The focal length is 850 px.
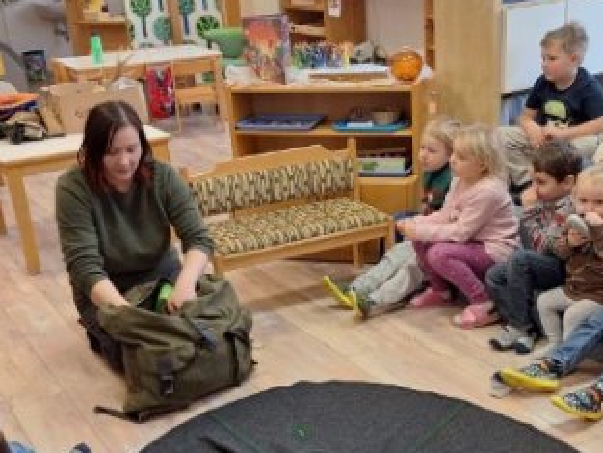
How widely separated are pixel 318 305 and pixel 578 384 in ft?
4.28

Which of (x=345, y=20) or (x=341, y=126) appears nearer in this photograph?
(x=341, y=126)

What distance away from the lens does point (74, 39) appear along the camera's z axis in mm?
8481

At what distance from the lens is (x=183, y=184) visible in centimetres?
345

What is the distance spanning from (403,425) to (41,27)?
7.09 meters

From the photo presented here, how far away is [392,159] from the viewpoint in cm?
443

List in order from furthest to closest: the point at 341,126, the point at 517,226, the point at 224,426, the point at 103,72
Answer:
the point at 103,72 → the point at 341,126 → the point at 517,226 → the point at 224,426

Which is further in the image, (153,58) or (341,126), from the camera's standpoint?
(153,58)

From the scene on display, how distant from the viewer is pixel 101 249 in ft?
11.0

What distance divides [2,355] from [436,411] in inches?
73.4

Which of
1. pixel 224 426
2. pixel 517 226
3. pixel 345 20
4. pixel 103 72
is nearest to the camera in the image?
pixel 224 426

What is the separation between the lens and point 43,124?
16.4 ft

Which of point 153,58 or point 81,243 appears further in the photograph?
point 153,58

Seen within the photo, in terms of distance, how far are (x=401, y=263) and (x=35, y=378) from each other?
5.30 ft

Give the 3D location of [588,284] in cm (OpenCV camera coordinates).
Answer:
(108, 22, 314)

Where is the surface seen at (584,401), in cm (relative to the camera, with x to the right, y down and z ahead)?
(94, 58, 274)

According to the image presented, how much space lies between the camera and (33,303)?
4.15 metres

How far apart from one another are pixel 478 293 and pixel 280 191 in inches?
44.0

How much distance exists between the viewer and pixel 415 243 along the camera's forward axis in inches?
148

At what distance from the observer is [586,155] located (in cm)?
375

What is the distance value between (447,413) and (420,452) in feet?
0.84

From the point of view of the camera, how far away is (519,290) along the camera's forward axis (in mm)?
3312

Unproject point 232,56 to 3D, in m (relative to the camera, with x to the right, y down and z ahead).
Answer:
(-0.56, -1.38, 7.15)
